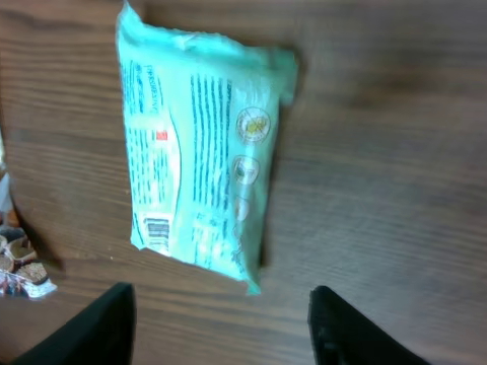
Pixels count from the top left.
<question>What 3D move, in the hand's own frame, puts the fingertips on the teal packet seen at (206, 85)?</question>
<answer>left 0.3 inches, up 2.1 inches, forward 2.0 inches</answer>
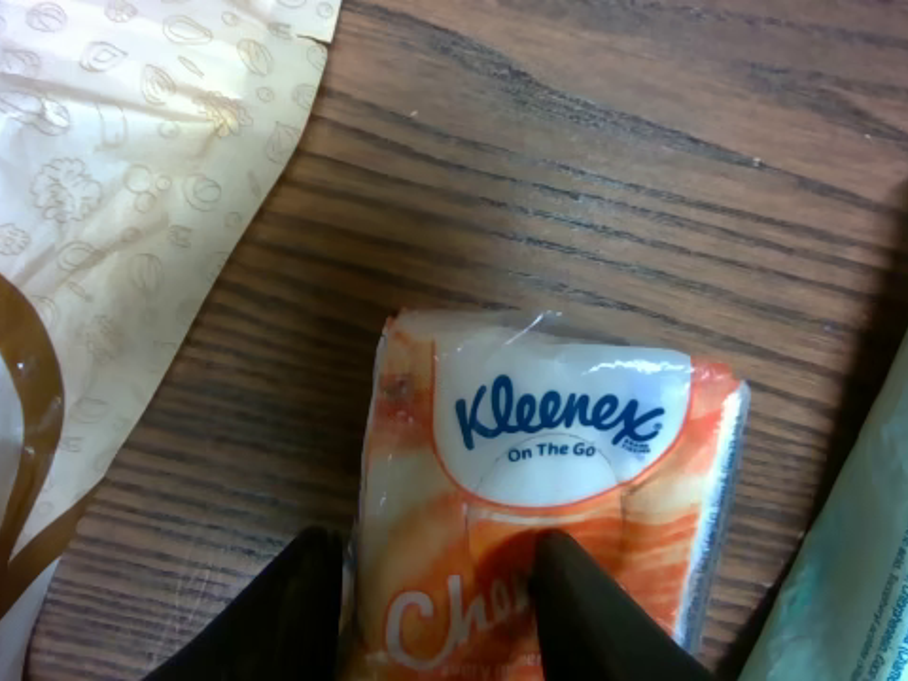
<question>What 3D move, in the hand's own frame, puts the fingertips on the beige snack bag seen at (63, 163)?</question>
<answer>left 1.9 inches, up 2.3 inches, forward 0.3 inches</answer>
